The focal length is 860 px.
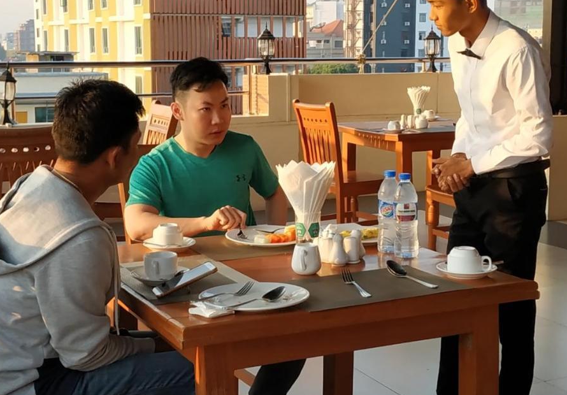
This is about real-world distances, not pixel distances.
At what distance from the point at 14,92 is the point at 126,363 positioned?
3523mm

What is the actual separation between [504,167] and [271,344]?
1.14 m

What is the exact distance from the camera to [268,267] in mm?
2030

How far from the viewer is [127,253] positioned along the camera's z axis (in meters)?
2.20

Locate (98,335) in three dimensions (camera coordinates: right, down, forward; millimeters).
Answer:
(-360, 269, 1700)

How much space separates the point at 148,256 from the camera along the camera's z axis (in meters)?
1.90

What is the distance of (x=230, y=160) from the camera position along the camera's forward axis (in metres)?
2.61

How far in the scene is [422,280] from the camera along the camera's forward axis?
184 cm

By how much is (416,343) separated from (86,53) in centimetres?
6753

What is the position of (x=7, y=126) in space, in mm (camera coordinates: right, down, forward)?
(-1561, -403, 4910)

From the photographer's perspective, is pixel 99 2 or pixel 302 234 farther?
pixel 99 2

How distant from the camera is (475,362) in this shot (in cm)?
187

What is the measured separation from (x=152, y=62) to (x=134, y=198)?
4.58 metres

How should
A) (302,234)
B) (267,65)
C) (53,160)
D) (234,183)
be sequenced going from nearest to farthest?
(302,234)
(234,183)
(53,160)
(267,65)

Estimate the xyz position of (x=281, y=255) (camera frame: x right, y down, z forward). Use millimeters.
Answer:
(-4, 144, 2155)

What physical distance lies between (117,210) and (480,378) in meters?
3.20

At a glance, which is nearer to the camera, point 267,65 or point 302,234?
point 302,234

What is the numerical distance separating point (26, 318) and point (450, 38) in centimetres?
169

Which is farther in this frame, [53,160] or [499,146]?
[53,160]

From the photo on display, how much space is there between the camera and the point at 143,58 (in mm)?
59441

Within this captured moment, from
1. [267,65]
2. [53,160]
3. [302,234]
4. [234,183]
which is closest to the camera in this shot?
[302,234]

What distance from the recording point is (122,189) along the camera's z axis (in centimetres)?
308

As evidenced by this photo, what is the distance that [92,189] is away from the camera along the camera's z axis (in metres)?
1.81
